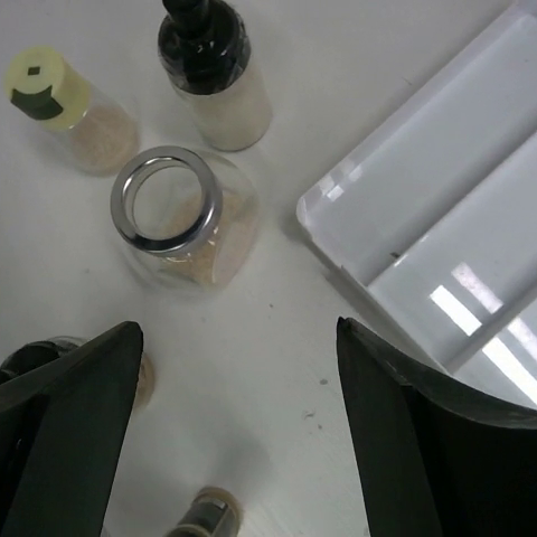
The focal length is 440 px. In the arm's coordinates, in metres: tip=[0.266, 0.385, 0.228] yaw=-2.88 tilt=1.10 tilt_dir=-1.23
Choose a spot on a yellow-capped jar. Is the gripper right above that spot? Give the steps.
Yellow-capped jar: at (63, 101)
Where the gripper would land: (288, 353)
Offset right in the picture ≈ -0.140 m
Offset up in the picture ≈ 0.167 m
Picture right, in the arm's axes = (cos(yaw), sin(yaw)) = (cos(-2.88), sin(-2.88)) = (-0.966, -0.259)
Picture up, in the arm's axes = (-sin(yaw), cos(yaw)) = (0.259, -0.966)
Move = offset right · picture right + offset up · picture up = -0.140 · (-0.966, -0.259) + 0.167 · (0.259, -0.966) = (0.178, -0.125) m
Goal = tip + move = (0.266, 0.385) + (0.178, -0.125) = (0.444, 0.260) m
Length of the move = √(0.178² + (-0.125)²) = 0.218 m
Lined up (within 0.02 m)? 0.218 ≥ 0.02, so no
